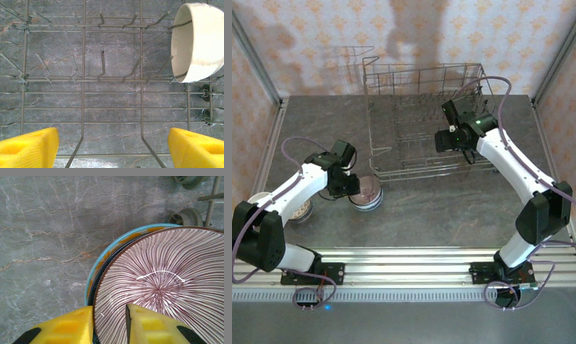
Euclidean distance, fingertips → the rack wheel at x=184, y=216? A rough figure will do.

I estimate 105 mm.

